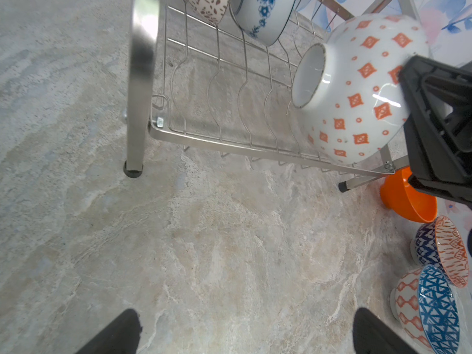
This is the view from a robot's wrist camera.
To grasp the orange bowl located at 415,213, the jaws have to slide right.
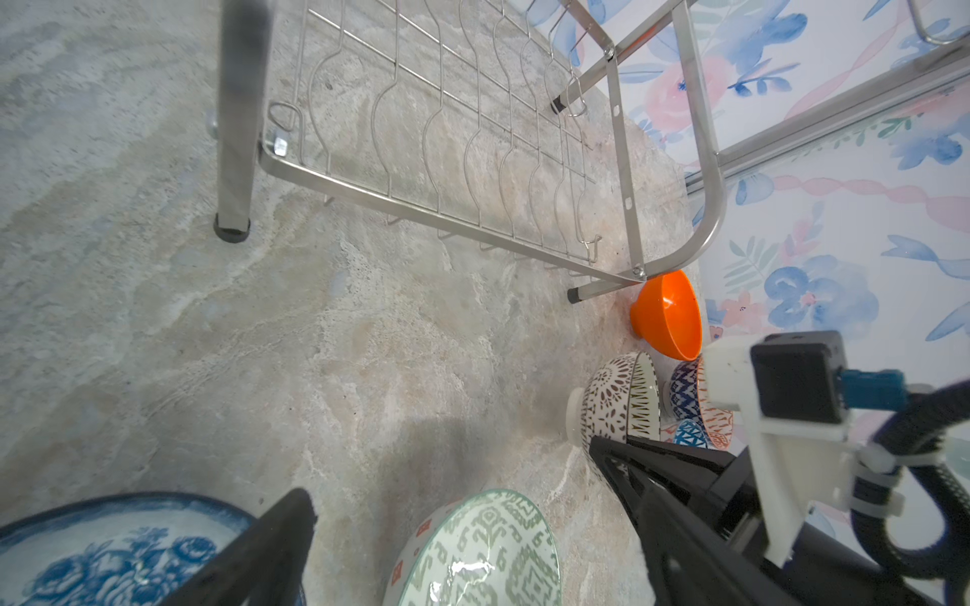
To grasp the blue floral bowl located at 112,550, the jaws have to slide left.
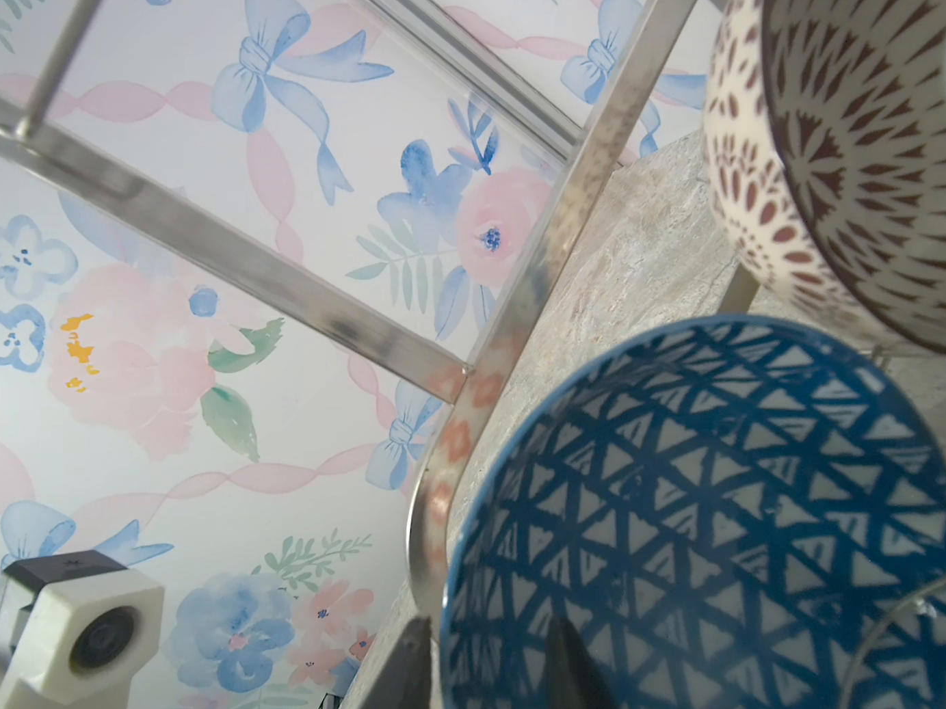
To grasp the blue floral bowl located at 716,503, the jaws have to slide right.
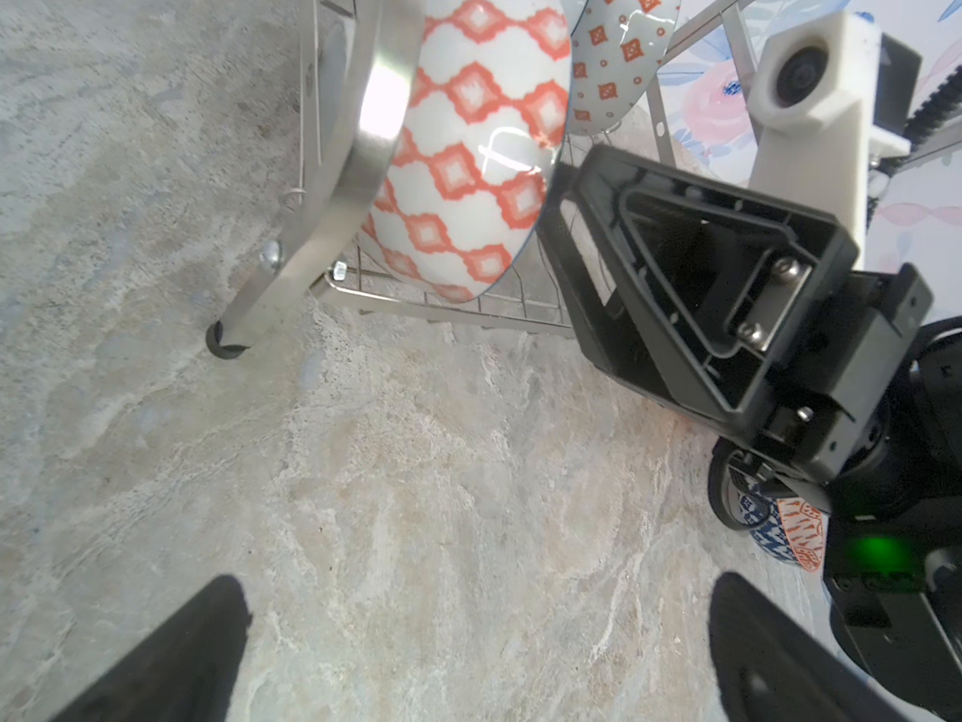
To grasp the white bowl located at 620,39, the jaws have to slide right.
